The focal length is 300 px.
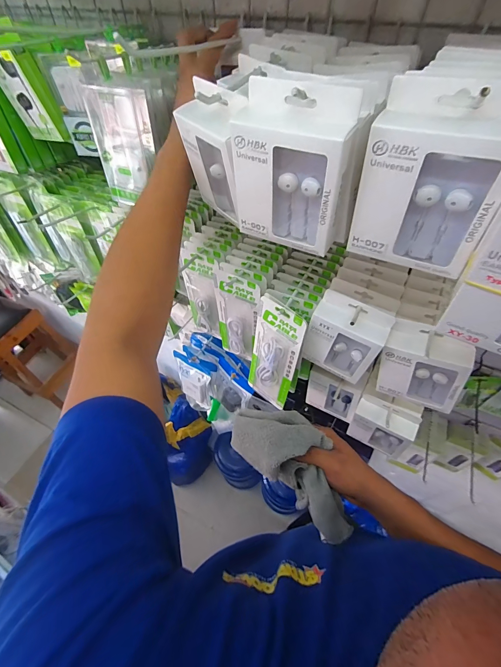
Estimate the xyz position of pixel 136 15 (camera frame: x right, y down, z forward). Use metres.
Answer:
(-0.182, -0.509, 0.480)

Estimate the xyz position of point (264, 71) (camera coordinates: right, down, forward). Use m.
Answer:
(0.014, -0.268, 0.307)

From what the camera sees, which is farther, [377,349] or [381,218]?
[377,349]

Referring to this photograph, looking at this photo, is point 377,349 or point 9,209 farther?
point 9,209

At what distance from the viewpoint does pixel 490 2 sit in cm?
31.2

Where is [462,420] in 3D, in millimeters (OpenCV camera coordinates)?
(537, 219, 770)

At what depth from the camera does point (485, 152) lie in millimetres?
179

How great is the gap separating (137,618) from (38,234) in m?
0.828

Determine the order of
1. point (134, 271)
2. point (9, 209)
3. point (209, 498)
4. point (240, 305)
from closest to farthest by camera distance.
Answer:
point (134, 271), point (240, 305), point (9, 209), point (209, 498)

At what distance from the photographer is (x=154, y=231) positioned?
0.314 meters

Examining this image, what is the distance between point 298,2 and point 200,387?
63.5 centimetres

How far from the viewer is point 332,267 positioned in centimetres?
46.0

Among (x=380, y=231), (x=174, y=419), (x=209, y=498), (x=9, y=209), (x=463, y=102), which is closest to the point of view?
(x=463, y=102)

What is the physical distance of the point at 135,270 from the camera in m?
0.297

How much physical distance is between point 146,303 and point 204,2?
0.456 m

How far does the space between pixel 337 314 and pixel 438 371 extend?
0.137 metres

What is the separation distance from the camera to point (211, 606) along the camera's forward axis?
179mm

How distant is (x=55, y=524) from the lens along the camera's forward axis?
18.1cm

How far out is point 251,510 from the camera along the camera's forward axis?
1.717 metres

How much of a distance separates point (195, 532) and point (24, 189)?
5.581 feet

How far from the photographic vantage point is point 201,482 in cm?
170.1

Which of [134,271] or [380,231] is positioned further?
[134,271]
